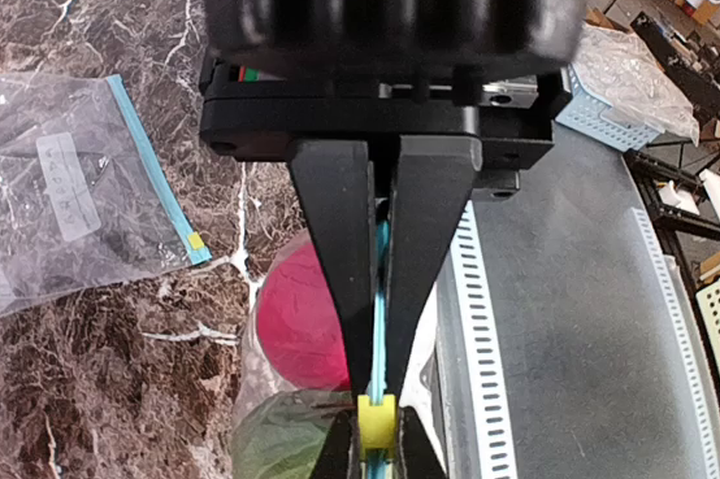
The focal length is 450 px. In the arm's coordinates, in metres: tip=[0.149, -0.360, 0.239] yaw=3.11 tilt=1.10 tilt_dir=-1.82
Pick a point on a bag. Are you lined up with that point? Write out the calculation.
Bag: at (73, 207)
Spot straight below the gripper: (378, 426)
Offset right in the picture ~ -0.167 m
Offset up in the picture ~ 0.164 m
Picture right, in the arm's axes = (cos(yaw), sin(yaw)) = (cos(3.11), sin(3.11)) = (-1.000, 0.032)
Picture up, in the arm's axes = (-sin(yaw), cos(yaw)) = (-0.032, -1.000)
Move = offset right * picture right + offset up * picture up = -0.167 * (-1.000, 0.032) + 0.164 * (-0.032, -1.000) = (0.162, -0.169) m
Goal = tip + move = (0.149, -0.360) + (0.162, -0.169) = (0.311, -0.529) m
Distance to move = sqrt(0.162**2 + (-0.169)**2) = 0.234 m
Lined up (within 0.02 m)? 0.234 >= 0.02, so no
